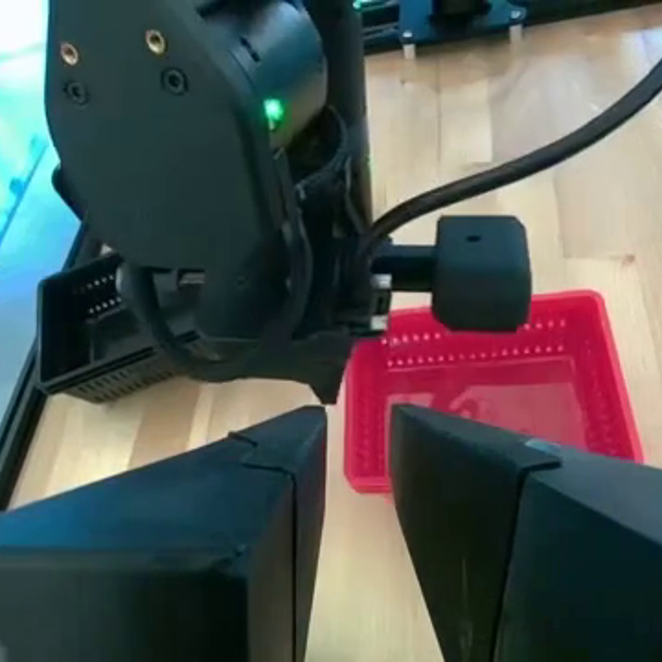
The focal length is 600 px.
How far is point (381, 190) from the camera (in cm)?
54.0
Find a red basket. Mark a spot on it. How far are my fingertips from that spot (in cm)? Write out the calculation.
Where the fingertips would meet: at (357, 441), depth ≈ 11.0 cm
Red basket: at (530, 383), depth ≈ 38.6 cm
Forward = object depth - fingertip depth = 38.6 - 11.0 = 27.6 cm
Right of the fingertips ≈ 13.8 cm
Down from the fingertips ≈ 1.1 cm
Total distance = sqrt(forward^2 + right^2 + down^2) = sqrt(27.6^2 + 13.8^2 + 1.1^2) = 30.9 cm
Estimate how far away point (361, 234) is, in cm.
23.6
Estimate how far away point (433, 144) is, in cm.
55.5
